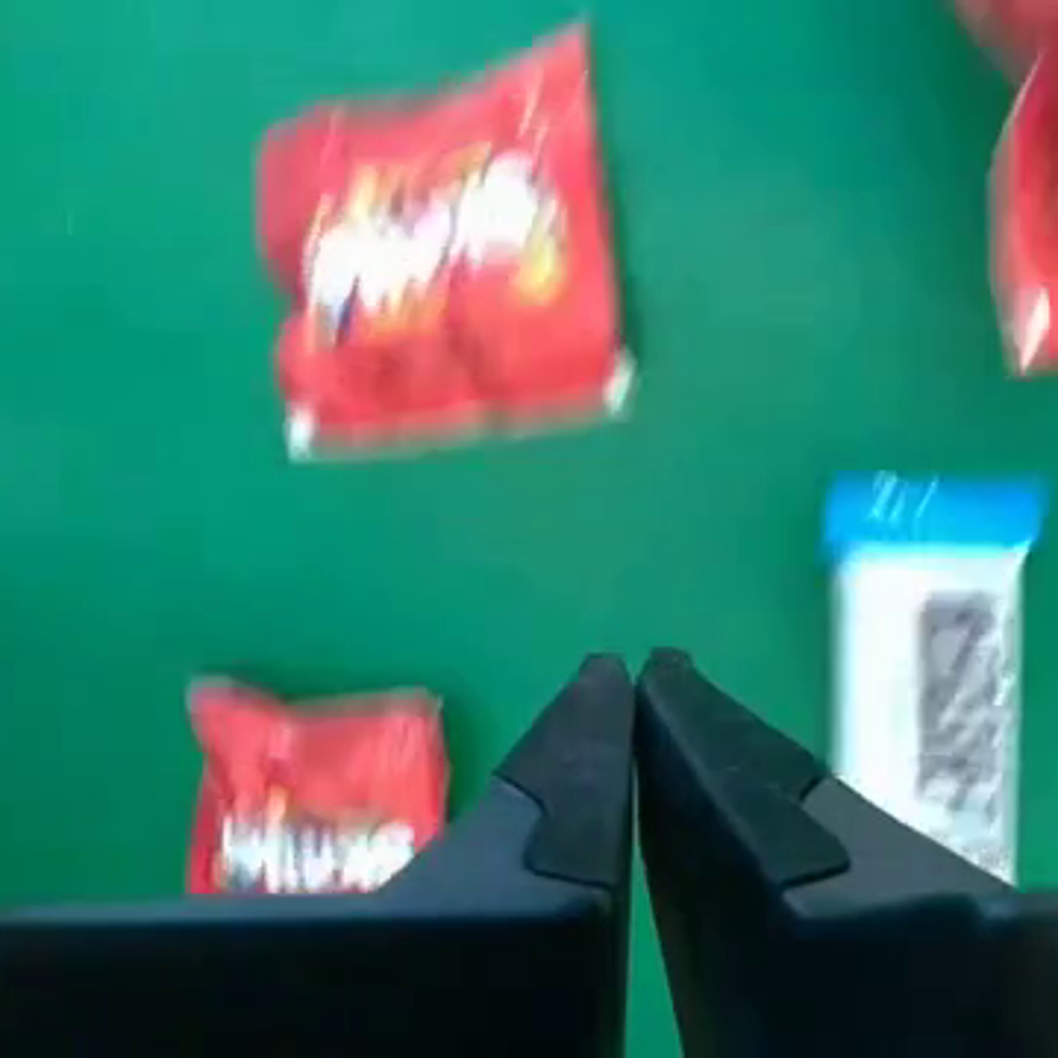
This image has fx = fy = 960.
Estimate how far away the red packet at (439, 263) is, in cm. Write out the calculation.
Physical span ~ 6.9 cm
Endpoints: (417, 102), (462, 431)
Span in pixels = sqrt((462 - 417)**2 + (431 - 102)**2) = 332 px
Depth = focal length * physical span / span in pixels = 960 * 6.9 / 332 = 20.0 cm
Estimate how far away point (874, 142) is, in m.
0.163
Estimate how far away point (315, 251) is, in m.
0.206
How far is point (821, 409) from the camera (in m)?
0.172
